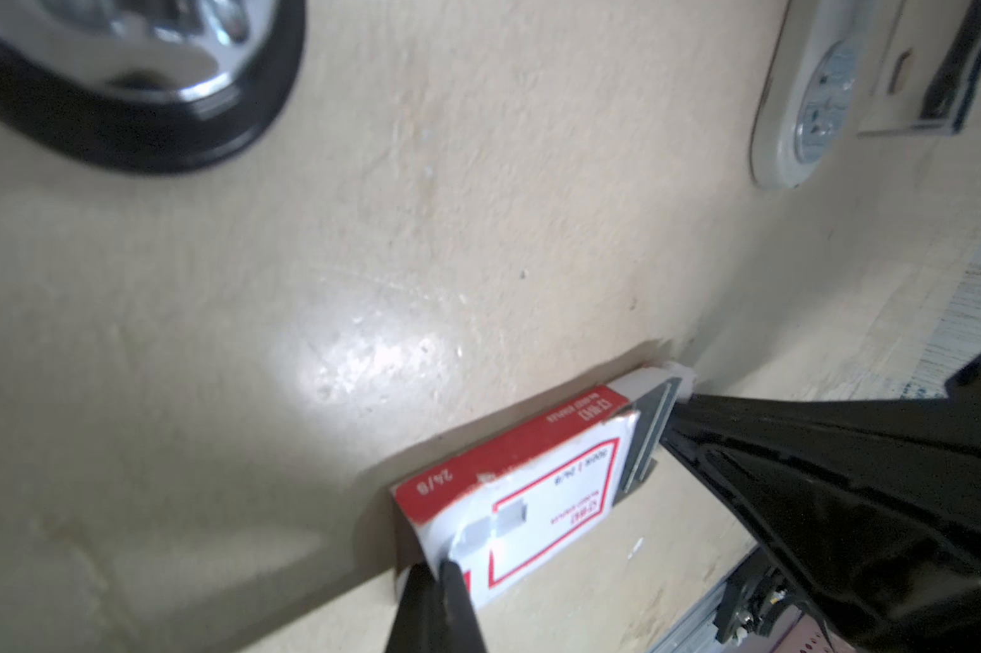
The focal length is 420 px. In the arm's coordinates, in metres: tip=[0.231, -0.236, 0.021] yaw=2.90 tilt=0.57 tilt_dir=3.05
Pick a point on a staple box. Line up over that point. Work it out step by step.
Staple box: pixel (541, 503)
Going straight down, the gripper lands at: (417, 571)
Offset right in the picture ≈ 0.032 m
Offset up in the picture ≈ 0.009 m
Picture right, in the arm's axes = (cos(yaw), sin(yaw)) = (cos(2.90), sin(2.90)) = (-0.971, 0.239)
Picture up, in the arm's axes = (-sin(yaw), cos(yaw)) = (-0.239, -0.971)
Move = offset right * picture right + offset up * picture up = 0.032 * (-0.971, 0.239) + 0.009 * (-0.239, -0.971) = (-0.033, -0.001) m
Target = tip + move = (0.231, -0.236) + (-0.033, -0.001) = (0.198, -0.237) m
Distance to move = sqrt((-0.033)^2 + (-0.001)^2) = 0.033 m
Lined up to begin with (within 0.02 m)? 0.033 >= 0.02, so no
